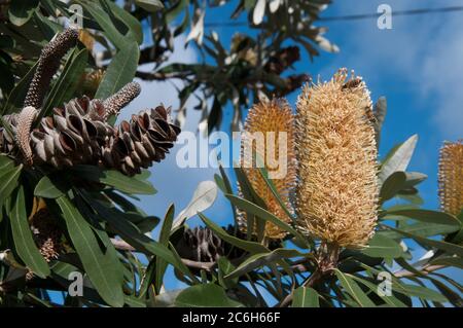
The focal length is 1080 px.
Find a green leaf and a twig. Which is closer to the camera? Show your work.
Green leaf: at (136, 235), depth ≈ 83.3 cm
Twig: at (422, 270), depth ≈ 94.8 cm
Depths: 83.3 < 94.8
Closer: green leaf
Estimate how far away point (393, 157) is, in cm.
97.2
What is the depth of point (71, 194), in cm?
85.4
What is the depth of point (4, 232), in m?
0.85
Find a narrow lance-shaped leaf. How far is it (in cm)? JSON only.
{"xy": [92, 255], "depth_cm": 80.8}
